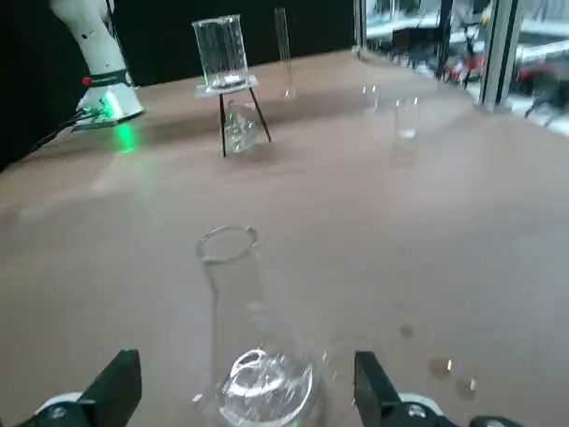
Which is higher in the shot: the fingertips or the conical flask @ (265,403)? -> the fingertips
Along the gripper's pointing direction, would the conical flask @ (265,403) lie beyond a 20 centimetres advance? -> nope
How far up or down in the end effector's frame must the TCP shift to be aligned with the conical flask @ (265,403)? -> down by 9.4 centimetres
